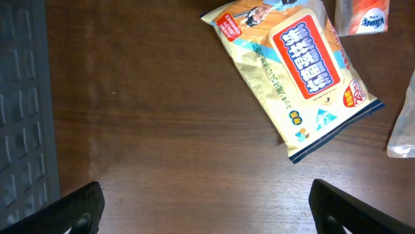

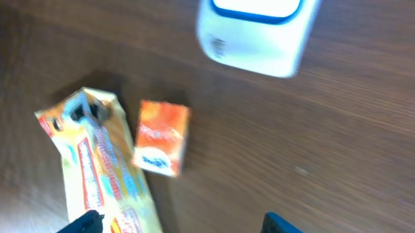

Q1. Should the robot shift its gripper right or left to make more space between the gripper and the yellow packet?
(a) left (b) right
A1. (b) right

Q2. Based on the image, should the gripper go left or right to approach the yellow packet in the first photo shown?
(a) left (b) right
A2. (b) right

